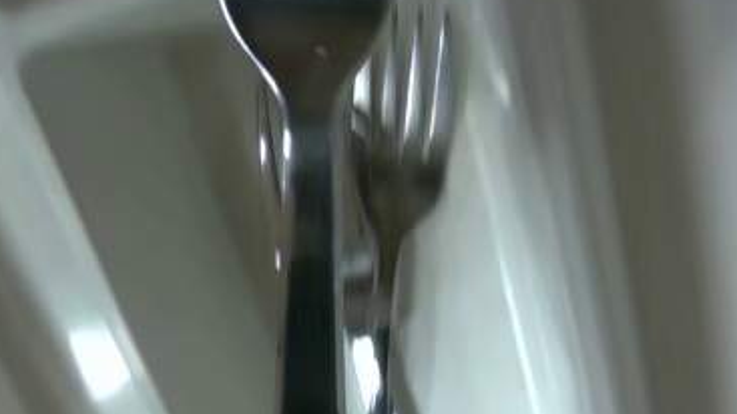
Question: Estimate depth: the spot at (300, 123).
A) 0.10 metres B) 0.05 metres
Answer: A)

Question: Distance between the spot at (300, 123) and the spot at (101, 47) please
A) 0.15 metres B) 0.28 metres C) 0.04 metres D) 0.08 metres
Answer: D)

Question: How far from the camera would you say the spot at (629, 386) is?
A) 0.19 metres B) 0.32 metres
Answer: A)

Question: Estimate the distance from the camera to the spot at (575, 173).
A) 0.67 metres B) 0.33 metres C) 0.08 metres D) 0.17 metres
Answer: D)

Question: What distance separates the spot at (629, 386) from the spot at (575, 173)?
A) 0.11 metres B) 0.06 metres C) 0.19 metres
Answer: B)

